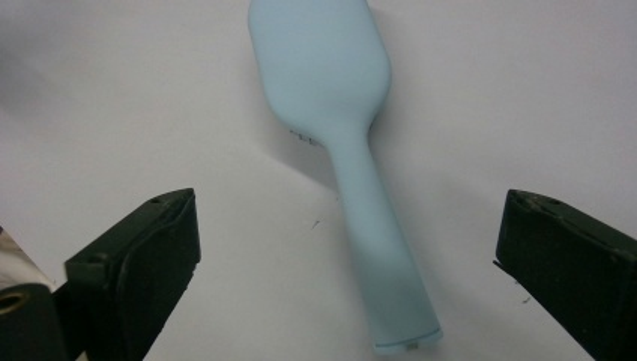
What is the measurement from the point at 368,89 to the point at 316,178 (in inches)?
2.33

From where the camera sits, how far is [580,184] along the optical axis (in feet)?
0.54

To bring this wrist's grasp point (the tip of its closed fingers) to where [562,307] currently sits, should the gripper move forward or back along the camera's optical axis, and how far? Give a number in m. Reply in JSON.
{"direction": "back", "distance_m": 0.041}

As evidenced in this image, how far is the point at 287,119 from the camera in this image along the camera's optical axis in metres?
0.17

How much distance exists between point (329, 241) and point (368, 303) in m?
0.04

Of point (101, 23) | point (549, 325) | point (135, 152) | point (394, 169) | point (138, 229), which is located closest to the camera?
point (138, 229)

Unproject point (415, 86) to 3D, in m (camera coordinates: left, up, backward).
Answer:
(-0.061, 0.058, -0.203)

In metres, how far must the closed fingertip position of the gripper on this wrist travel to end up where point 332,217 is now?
0.07

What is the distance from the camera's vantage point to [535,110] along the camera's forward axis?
7.18 inches

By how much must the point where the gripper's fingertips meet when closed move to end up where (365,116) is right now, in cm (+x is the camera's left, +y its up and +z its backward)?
(-1.6, 3.9, -5.4)

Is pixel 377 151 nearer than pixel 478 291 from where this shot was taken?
No

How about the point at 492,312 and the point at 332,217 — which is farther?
the point at 332,217

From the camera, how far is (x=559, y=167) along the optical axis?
169 mm

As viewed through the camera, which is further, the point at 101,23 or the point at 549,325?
the point at 101,23

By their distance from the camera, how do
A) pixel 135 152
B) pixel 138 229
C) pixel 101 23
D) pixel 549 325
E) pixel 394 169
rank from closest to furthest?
pixel 138 229 → pixel 549 325 → pixel 394 169 → pixel 135 152 → pixel 101 23

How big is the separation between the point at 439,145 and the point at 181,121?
0.568ft

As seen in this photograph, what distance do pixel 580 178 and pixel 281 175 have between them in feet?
0.52

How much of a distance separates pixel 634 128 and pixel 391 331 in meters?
0.17

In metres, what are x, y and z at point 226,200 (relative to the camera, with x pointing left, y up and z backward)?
(0.056, -0.013, -0.201)

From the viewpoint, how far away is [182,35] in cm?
26.2

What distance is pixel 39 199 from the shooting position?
0.756 ft

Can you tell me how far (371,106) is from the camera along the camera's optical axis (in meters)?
0.17

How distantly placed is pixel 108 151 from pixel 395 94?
8.04 inches

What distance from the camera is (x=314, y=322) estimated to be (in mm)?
166

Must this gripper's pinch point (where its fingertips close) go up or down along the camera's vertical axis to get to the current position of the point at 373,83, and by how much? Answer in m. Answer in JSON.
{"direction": "up", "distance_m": 0.056}

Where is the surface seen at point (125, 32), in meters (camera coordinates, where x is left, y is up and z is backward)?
(0.165, 0.127, -0.278)

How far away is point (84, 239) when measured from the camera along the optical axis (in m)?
0.21
